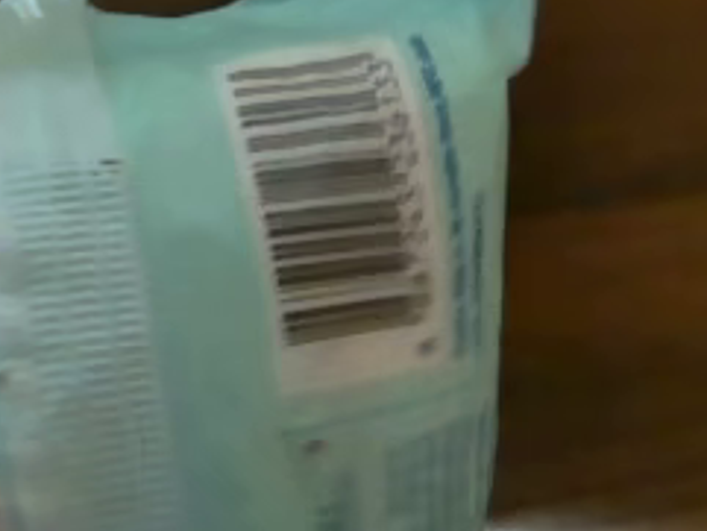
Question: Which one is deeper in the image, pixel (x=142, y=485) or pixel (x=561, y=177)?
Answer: Pixel (x=561, y=177).

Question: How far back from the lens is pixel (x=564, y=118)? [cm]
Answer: 9.8 cm.

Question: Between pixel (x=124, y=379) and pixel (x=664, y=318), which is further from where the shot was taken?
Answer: Pixel (x=664, y=318).

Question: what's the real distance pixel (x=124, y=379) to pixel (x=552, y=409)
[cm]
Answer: 5.2 cm.

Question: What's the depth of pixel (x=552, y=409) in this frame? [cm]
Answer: 10.3 cm.

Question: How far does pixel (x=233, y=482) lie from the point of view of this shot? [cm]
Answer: 7.0 cm.

